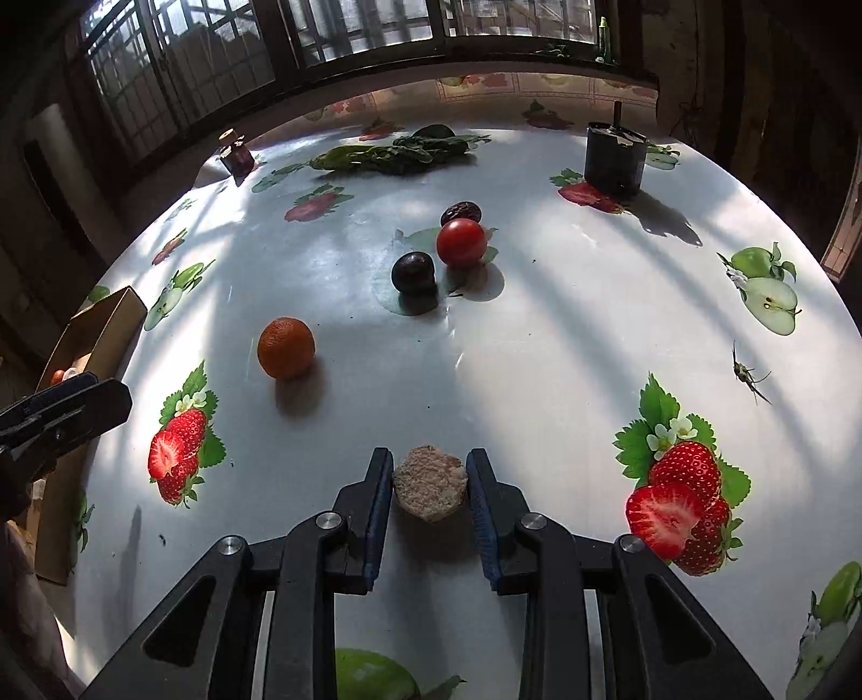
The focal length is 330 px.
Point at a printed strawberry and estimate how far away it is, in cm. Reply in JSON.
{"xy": [662, 513], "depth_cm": 9.8}
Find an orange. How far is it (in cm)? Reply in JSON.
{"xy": [285, 346], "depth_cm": 14.9}
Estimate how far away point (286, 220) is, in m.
0.280
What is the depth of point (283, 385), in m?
0.164
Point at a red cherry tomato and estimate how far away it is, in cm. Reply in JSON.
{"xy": [462, 242], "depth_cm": 17.6}
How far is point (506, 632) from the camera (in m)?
0.088
